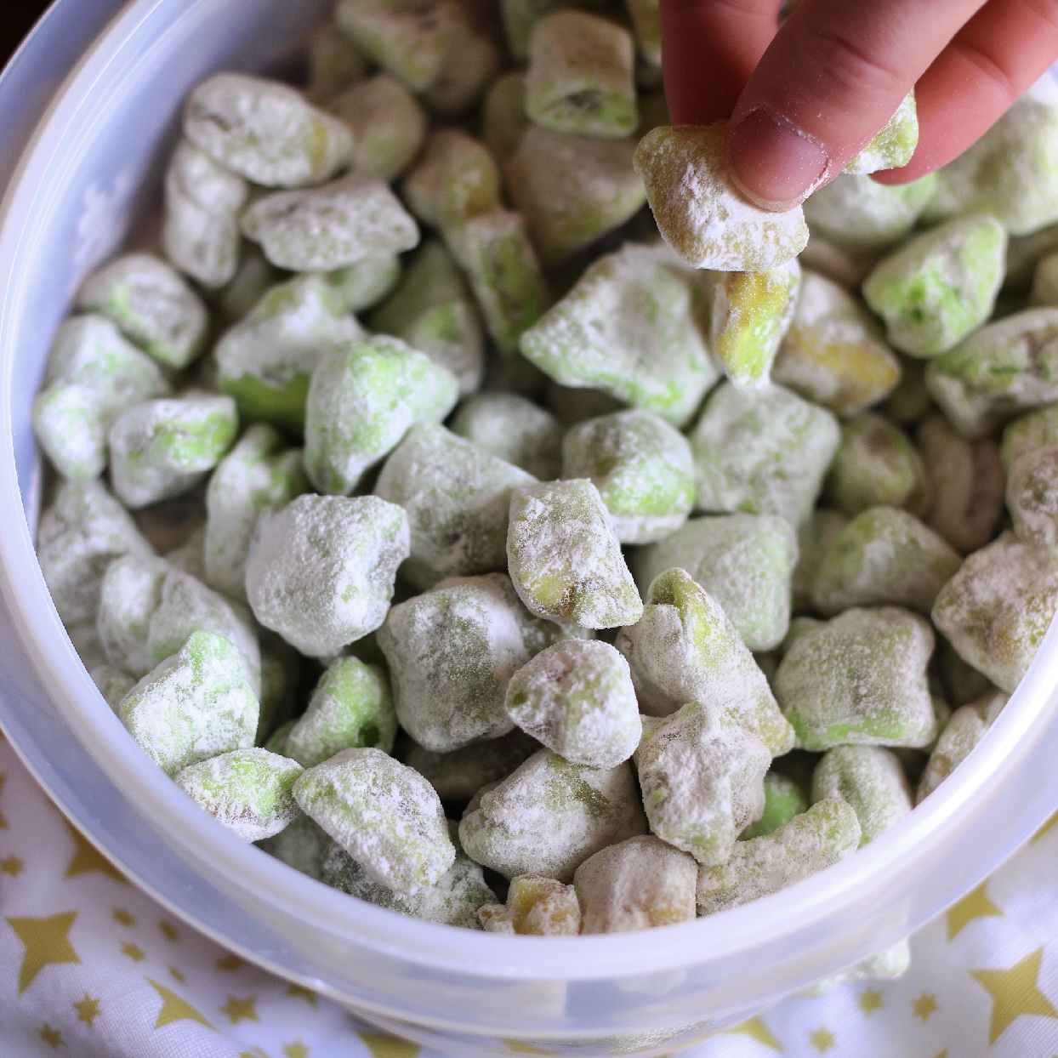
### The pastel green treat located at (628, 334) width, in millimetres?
25 millimetres, roughly.

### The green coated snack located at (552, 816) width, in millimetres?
23 millimetres, roughly.

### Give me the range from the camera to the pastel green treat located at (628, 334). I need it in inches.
Roughly 9.2 inches from the viewpoint.

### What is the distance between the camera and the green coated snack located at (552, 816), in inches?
Maybe 8.0 inches.

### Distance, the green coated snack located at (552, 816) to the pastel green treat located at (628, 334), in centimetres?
Close to 7.1 centimetres.

